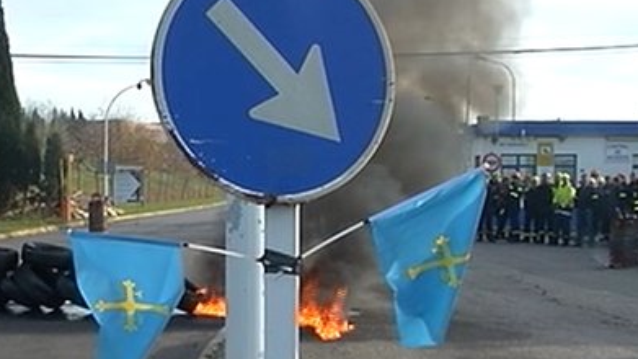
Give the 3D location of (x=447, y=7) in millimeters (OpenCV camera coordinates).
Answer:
(1632, -2182, 14864)

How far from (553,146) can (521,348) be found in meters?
30.4

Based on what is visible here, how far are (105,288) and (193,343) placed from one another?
710cm

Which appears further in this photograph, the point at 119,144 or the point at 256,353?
the point at 119,144

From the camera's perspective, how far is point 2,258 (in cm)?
1198

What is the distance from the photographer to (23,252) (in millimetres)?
11961

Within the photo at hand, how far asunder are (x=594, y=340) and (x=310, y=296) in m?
2.77

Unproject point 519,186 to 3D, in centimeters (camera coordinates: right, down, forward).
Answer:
(500, 20, 2901)

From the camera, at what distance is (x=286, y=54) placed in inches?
114

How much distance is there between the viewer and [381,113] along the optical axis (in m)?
2.91

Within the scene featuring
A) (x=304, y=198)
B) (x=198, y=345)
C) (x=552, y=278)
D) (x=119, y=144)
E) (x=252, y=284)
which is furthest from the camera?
(x=119, y=144)

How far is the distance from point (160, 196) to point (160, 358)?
6076 cm

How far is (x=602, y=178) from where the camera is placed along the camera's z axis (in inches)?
1071

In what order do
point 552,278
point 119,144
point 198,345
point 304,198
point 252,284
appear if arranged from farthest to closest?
point 119,144 > point 552,278 > point 198,345 > point 252,284 > point 304,198

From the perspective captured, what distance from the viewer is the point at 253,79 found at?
9.51 feet

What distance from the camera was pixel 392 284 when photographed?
9.82 feet

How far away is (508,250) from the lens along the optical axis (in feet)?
83.1

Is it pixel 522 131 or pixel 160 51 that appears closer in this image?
pixel 160 51

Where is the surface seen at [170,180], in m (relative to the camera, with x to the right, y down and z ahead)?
(-9.40, 0.05, 72.34)

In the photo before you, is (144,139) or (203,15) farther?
(144,139)

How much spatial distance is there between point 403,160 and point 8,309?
183 inches

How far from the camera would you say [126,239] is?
10.1ft

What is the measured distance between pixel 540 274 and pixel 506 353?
891 centimetres
